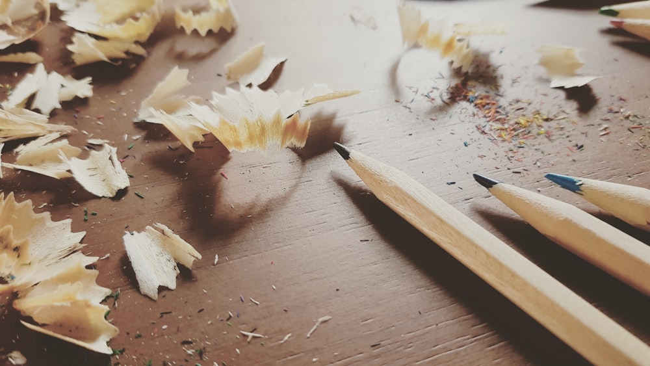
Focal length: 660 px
Okay, and how long is the curled pencil shaving seen at (x=234, y=114)? (in meters) Just the number.
0.039

Roughly how far is the blue pencil core seen at (x=565, y=181) from the curled pencil shaving seen at (x=234, y=114) in the actual scene? (in meters) Just the number.
0.059

